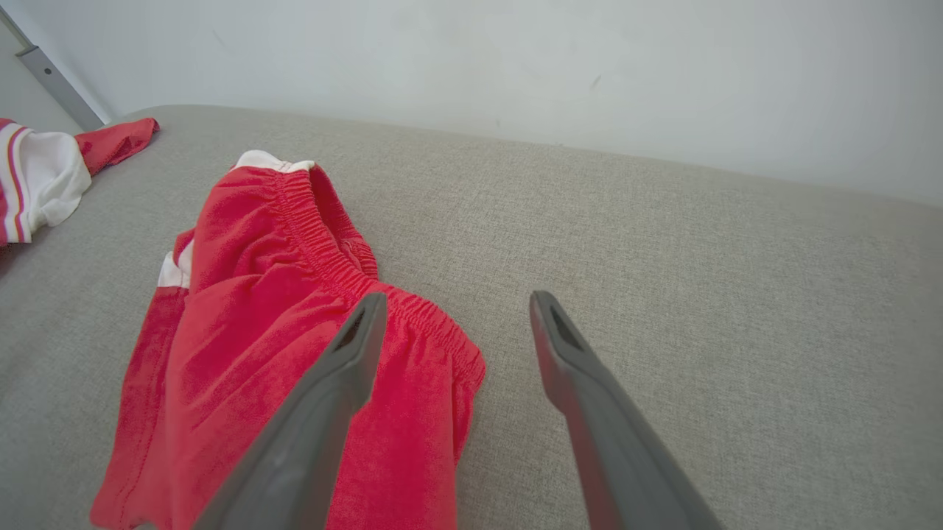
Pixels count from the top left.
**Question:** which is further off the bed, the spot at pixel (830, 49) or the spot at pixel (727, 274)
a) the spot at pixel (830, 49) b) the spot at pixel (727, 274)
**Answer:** a

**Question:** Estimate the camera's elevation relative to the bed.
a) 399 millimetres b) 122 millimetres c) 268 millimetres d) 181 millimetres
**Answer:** d

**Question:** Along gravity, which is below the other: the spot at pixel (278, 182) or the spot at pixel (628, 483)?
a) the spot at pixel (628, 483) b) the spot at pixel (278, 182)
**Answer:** b

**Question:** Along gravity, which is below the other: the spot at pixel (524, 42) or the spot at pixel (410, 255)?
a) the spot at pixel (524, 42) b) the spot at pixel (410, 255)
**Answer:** b

